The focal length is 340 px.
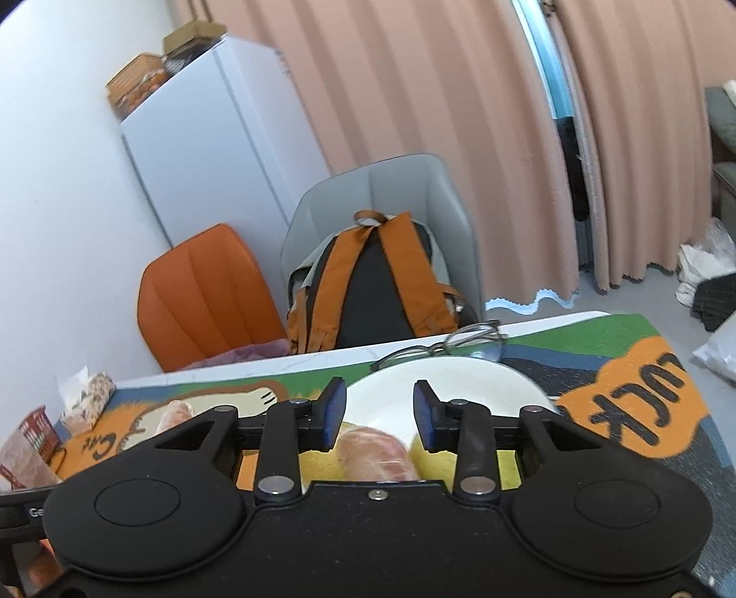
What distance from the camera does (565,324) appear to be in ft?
1.064

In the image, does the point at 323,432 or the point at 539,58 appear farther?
the point at 539,58

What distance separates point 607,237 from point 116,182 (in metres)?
2.003

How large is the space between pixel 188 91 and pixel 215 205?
0.401 m

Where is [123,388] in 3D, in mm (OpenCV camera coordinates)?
(-552, 184, 576)

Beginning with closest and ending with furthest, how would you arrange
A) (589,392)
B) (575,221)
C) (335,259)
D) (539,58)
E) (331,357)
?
(589,392) → (331,357) → (335,259) → (539,58) → (575,221)

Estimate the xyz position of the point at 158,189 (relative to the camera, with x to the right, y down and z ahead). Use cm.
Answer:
(-77.9, -40.4, 99.1)

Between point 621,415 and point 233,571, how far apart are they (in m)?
0.282

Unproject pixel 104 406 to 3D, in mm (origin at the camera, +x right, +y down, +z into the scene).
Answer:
(-574, 216, 526)

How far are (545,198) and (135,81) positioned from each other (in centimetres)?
166.1

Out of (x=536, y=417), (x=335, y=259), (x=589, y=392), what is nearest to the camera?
(x=536, y=417)

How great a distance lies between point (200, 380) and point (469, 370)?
1.415 feet

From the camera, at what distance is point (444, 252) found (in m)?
0.630

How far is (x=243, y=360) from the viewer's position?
1.062 m

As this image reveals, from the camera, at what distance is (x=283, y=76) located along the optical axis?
1.076 meters

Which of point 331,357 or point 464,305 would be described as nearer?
point 331,357

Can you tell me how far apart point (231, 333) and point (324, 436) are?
107.4 cm

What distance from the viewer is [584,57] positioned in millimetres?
877

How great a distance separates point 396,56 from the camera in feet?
3.512

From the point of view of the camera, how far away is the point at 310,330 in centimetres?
65.7

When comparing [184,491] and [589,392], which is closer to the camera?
[184,491]

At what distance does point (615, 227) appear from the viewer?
48.27 inches

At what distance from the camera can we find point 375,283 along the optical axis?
631mm
